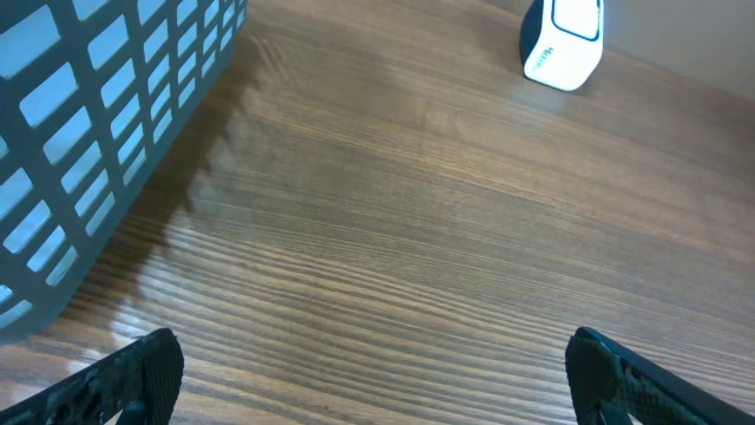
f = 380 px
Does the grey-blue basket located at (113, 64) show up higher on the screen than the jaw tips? yes
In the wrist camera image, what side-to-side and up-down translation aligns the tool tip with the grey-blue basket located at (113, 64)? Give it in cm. 12.0 left / 5.7 up
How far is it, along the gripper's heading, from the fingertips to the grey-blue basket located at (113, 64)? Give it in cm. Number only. 11.3
